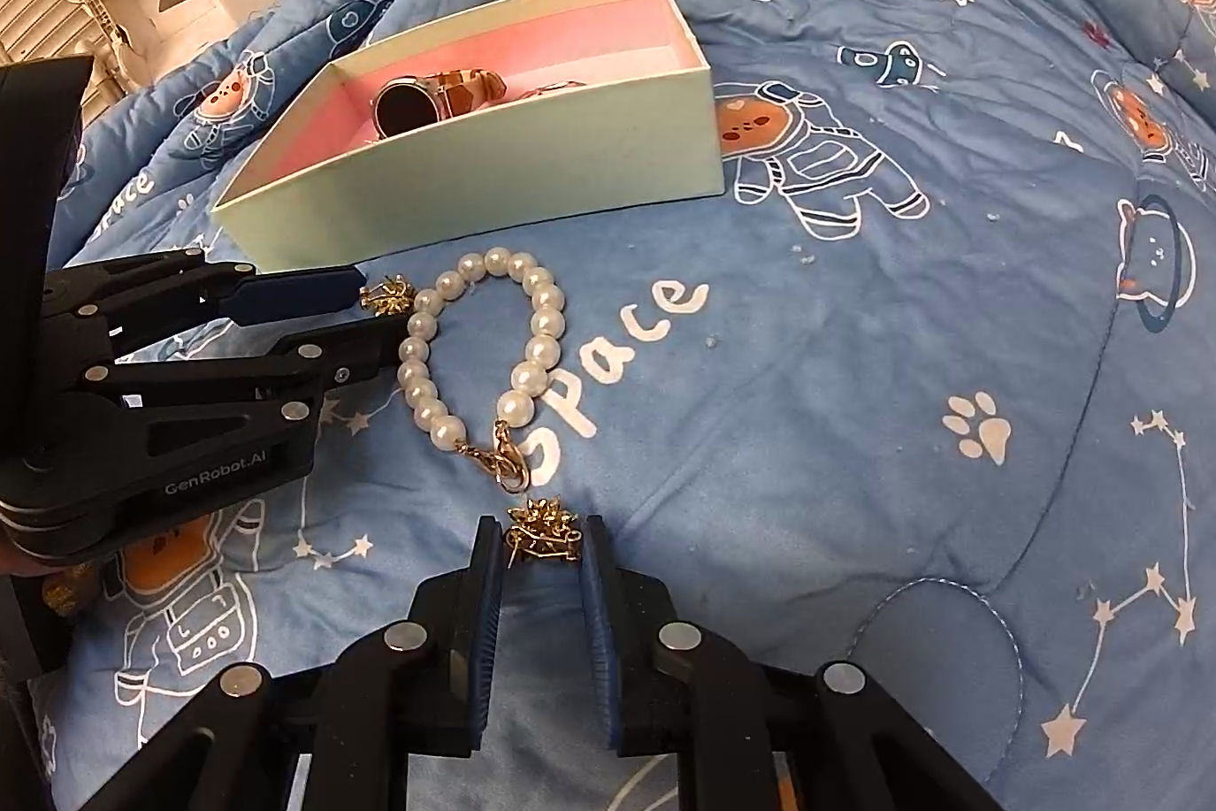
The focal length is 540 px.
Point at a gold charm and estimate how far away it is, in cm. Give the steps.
Pixel: (546, 532)
Edges: (540, 500), (544, 558)
Size in the image = sqrt((544 - 540)^2 + (558 - 500)^2) = 58 px
Actual size: about 1.3 cm
Depth = focal length * actual size / size in the image = 540 * 1.3 / 58 = 12.1 cm
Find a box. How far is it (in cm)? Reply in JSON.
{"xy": [325, 194], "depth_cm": 18.1}
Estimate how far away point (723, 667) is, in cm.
6.9
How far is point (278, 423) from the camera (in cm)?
11.5
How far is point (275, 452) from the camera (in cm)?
11.7
